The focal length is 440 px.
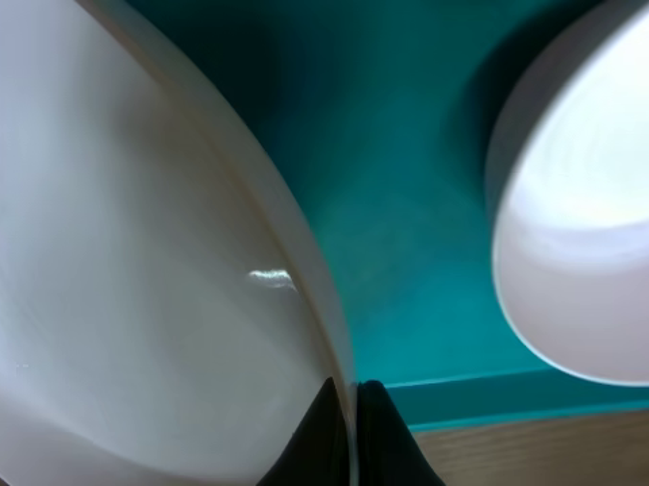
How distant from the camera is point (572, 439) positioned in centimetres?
22.5

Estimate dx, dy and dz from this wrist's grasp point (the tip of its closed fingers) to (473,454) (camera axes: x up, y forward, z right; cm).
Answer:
(-8.1, 13.8, 7.6)

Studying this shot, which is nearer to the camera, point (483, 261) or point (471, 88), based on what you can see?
point (471, 88)

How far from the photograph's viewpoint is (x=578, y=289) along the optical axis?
15.0 centimetres

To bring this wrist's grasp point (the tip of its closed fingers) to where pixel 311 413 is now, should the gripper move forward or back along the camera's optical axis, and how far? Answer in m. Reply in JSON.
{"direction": "back", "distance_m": 0.020}

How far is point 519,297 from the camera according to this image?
0.13 meters

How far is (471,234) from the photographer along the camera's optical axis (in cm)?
15.7

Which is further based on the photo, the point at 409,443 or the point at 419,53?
the point at 419,53

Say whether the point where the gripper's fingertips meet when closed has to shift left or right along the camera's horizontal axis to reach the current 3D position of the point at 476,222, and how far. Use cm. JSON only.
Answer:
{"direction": "right", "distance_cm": 4.9}

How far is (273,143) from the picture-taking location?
0.465ft

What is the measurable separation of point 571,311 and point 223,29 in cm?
14.1

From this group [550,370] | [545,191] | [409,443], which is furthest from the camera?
[550,370]

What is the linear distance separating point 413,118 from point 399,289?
0.222 ft

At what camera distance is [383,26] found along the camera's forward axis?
12.2cm

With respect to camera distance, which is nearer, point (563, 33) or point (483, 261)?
point (563, 33)

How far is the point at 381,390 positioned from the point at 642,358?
10.4 centimetres

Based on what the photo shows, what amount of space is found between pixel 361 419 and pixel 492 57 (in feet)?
0.35

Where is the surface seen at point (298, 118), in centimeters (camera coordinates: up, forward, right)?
(3.9, 13.7, -0.8)

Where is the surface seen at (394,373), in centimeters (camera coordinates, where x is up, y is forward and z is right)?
(-5.9, 19.8, 3.2)

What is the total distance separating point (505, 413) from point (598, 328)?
2.86 inches

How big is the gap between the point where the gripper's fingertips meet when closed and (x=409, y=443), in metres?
0.03

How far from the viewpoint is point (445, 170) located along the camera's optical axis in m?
0.14

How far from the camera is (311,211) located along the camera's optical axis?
0.506ft

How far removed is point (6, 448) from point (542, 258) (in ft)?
0.63

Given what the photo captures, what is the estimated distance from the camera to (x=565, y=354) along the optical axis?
13.2cm

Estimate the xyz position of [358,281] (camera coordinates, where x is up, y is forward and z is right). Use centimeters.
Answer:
(-1.5, 17.0, 1.4)

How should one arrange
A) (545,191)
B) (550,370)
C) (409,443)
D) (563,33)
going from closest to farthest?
(409,443), (563,33), (545,191), (550,370)
